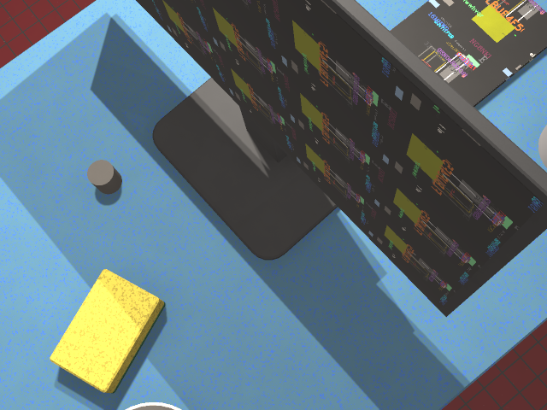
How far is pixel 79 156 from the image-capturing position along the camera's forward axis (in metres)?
0.841

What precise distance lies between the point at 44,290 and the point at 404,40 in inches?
19.97

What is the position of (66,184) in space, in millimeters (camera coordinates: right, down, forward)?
(-244, -24, 832)

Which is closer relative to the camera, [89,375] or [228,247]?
[89,375]

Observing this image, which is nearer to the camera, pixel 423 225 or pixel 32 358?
pixel 423 225

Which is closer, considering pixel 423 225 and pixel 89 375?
pixel 423 225

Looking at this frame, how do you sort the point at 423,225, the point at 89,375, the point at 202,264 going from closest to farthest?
the point at 423,225 < the point at 89,375 < the point at 202,264

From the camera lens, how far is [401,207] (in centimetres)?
49.8

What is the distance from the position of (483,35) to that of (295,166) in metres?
0.271

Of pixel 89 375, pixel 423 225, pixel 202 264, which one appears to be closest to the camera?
pixel 423 225

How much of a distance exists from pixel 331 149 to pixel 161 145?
0.336 meters

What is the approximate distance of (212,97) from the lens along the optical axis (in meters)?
0.837

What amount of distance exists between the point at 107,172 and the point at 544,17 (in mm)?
538

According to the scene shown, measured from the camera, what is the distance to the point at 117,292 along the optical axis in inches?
29.76

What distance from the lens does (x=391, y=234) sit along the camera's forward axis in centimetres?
57.6

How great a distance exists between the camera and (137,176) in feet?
2.715

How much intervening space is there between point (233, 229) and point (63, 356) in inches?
8.84

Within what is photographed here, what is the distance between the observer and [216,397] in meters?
0.749

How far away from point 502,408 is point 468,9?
2.741ft

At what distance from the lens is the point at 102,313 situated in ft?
2.463

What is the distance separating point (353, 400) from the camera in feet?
2.416

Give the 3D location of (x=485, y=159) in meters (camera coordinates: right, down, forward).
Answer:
(0.099, -0.021, 0.330)

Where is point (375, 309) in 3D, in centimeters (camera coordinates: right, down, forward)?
(11.0, 11.3, 76.1)
